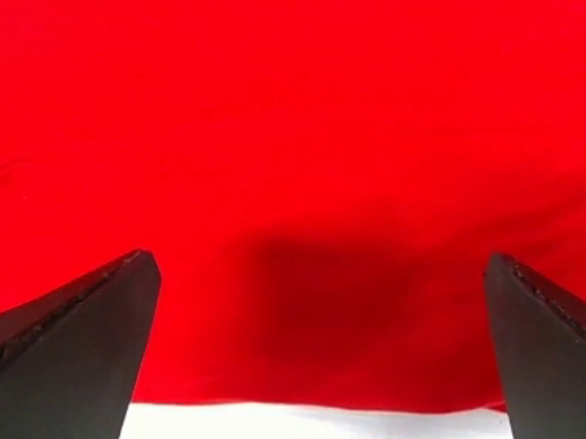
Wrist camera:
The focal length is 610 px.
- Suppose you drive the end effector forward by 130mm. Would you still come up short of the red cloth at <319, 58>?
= no
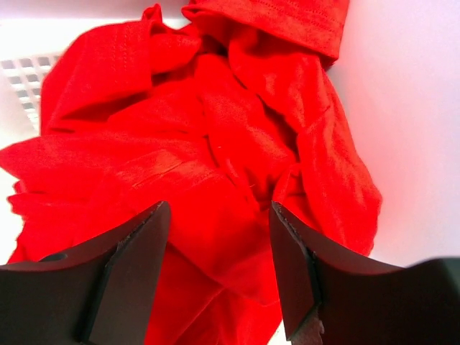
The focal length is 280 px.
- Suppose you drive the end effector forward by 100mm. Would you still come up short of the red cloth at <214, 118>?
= no
